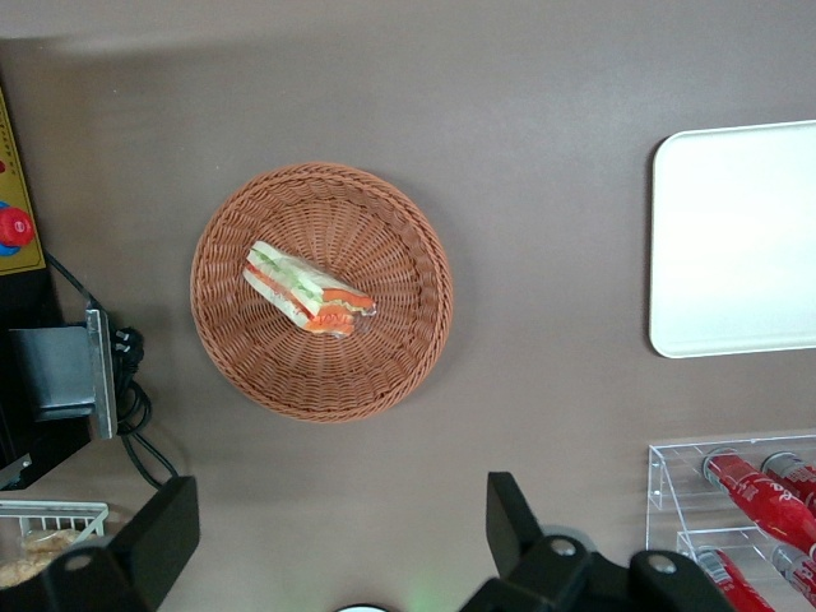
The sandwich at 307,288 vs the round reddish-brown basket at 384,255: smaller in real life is the sandwich.
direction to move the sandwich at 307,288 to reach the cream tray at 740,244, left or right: right
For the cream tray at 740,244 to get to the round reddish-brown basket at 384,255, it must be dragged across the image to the left.
